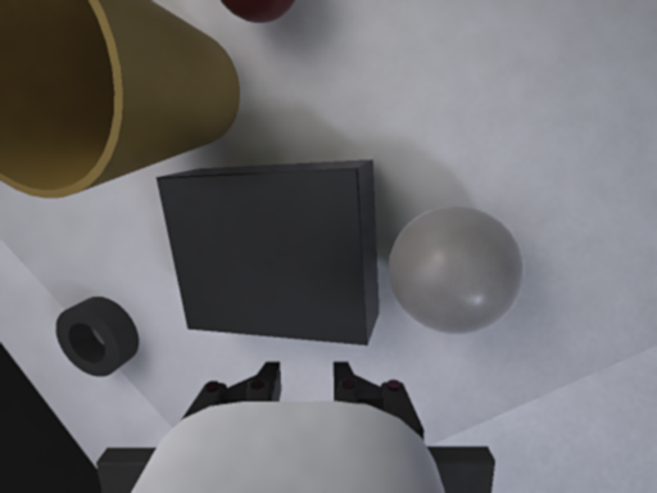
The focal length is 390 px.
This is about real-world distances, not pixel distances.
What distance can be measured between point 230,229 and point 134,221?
10.1 cm

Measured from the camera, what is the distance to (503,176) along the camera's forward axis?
0.181m

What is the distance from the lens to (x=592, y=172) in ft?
0.558

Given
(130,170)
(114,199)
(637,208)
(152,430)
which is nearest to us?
(130,170)

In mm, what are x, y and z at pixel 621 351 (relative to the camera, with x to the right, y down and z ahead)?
(144, 51, 190)

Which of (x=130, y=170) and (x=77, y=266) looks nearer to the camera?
(x=130, y=170)

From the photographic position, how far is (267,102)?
20.2cm

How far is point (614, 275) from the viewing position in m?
0.180

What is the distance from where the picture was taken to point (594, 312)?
0.616 feet

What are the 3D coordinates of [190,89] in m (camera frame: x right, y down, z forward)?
(-0.055, -0.063, 0.155)

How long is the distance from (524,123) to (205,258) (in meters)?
0.164

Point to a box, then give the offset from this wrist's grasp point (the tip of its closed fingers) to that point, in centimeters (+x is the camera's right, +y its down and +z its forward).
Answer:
(276,249), offset (-1.7, -4.8, 3.7)

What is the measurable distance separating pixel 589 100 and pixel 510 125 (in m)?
0.031

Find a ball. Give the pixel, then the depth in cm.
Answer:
[456, 270], 14.5 cm

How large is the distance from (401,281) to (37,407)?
588mm

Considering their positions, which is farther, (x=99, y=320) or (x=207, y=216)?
(x=99, y=320)

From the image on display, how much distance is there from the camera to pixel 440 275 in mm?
147

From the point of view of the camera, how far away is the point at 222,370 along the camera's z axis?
27.0cm

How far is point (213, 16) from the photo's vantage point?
19.6cm

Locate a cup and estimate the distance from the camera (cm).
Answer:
(75, 91), 18.0 cm
